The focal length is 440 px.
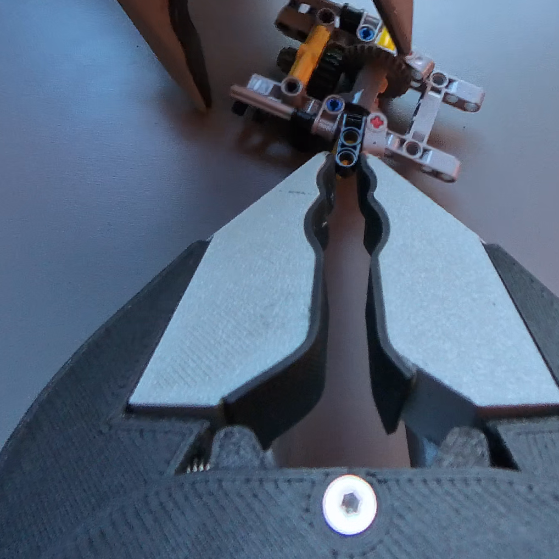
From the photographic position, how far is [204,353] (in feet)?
0.255

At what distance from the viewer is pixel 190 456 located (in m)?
0.066

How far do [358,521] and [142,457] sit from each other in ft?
0.095

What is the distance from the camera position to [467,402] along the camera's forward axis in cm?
6.5

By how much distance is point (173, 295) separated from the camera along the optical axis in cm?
8.8

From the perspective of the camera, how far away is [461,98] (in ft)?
0.497

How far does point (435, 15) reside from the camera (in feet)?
0.588

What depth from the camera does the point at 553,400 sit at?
0.064 m

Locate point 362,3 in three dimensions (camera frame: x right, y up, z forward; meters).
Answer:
(0.038, 0.128, 0.180)

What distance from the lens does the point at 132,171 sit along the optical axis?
0.167 metres

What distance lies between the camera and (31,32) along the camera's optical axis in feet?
0.581

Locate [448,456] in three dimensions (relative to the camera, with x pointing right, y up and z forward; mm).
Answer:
(23, -22, 60)

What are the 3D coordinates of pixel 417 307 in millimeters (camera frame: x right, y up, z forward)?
(26, -4, 80)
